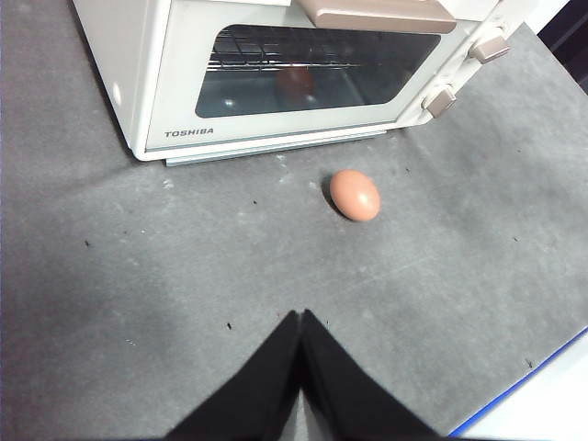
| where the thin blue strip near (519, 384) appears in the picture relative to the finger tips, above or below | below |
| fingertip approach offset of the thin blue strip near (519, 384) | 22.9 centimetres |
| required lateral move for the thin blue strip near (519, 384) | right |
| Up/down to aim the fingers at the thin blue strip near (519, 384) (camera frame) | down |
